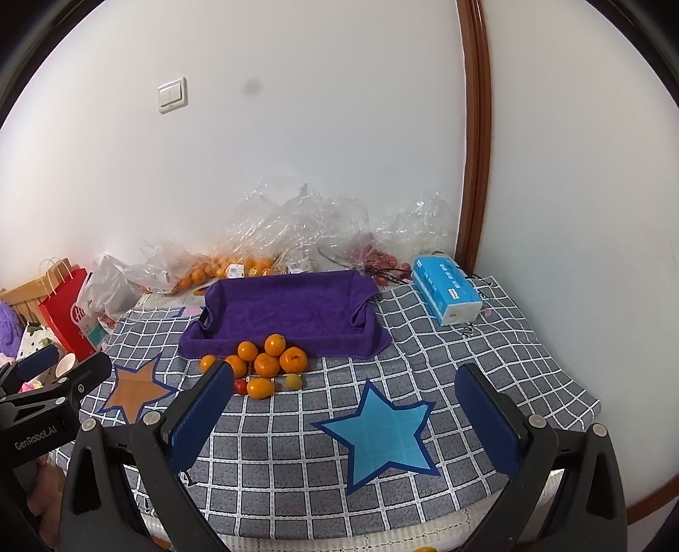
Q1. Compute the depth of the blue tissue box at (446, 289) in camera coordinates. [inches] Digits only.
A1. 18.2

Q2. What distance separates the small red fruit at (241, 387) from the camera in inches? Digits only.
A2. 14.0

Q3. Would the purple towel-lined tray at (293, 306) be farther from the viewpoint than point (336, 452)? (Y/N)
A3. Y.

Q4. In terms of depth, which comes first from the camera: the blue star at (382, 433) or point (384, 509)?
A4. point (384, 509)

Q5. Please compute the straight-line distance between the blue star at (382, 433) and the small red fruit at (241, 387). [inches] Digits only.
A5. 8.5

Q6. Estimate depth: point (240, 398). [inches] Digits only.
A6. 13.9

